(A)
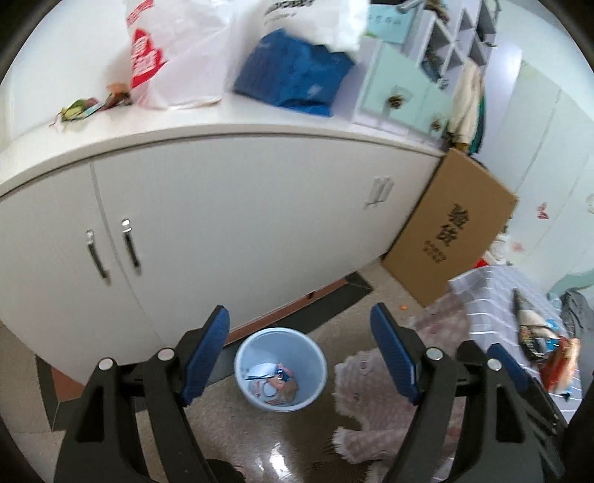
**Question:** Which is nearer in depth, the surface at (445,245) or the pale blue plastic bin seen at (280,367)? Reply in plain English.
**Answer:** The nearer one is the pale blue plastic bin seen at (280,367).

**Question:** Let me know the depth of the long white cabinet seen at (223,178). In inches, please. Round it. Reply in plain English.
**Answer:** It's about 14 inches away.

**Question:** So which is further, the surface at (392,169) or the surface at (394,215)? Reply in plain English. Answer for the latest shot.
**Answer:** The surface at (394,215) sits farther back.

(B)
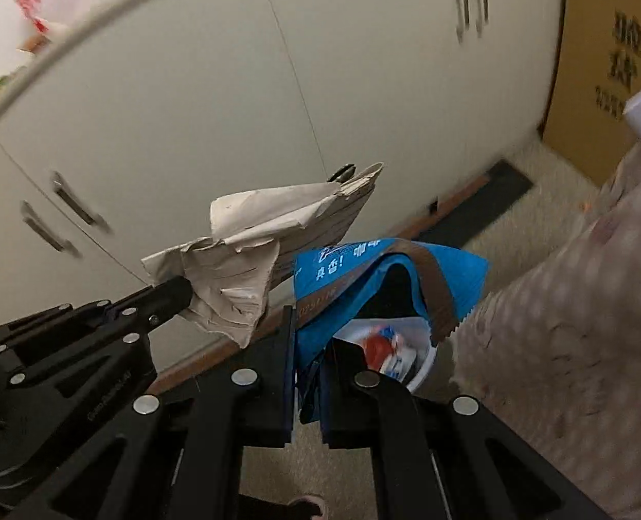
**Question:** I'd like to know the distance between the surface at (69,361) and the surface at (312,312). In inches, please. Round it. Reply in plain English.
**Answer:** Roughly 3 inches in a straight line.

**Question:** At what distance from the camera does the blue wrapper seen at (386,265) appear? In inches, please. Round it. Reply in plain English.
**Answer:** It's roughly 3 inches from the lens.

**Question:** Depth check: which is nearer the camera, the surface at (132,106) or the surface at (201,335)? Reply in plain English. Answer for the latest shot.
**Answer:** The surface at (132,106), it seems.

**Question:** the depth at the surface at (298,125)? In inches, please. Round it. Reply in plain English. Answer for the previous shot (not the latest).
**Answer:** About 15 inches.

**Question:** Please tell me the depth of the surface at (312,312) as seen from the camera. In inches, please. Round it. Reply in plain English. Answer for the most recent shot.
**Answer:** Its depth is about 4 inches.

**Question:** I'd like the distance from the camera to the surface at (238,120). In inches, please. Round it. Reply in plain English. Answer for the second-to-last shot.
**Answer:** The depth is 13 inches.

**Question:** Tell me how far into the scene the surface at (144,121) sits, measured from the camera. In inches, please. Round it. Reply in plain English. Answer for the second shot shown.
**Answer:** It's about 12 inches away.

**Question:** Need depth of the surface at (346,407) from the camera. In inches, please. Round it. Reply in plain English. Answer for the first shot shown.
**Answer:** 20 inches or so.

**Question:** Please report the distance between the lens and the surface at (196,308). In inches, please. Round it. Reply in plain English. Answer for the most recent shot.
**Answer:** About 6 inches.

